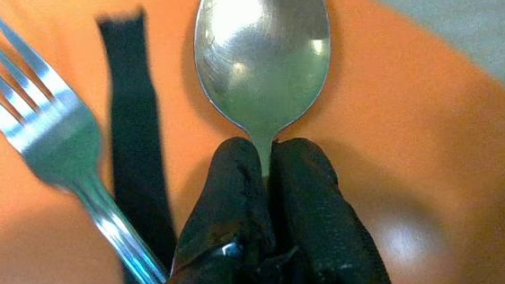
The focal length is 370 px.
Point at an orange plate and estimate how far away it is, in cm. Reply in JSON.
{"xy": [420, 133], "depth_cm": 10.4}
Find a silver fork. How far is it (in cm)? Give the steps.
Pixel: (55, 133)
Endpoints: (33, 171), (95, 119)
Span in pixels = sqrt((95 - 33)^2 + (171 - 119)^2) = 81 px
True span ≈ 2.3 cm
Depth = focal length * true span / span in pixels = 370 * 2.3 / 81 = 10.5 cm
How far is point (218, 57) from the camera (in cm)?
11.2
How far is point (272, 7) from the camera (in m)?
0.111
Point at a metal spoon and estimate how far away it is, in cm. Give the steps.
Pixel: (263, 30)
Endpoints: (199, 8), (322, 85)
Span in pixels = sqrt((322 - 199)^2 + (85 - 8)^2) = 145 px
True span ≈ 4.5 cm
Depth = focal length * true span / span in pixels = 370 * 4.5 / 145 = 11.5 cm
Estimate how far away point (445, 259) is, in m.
0.095
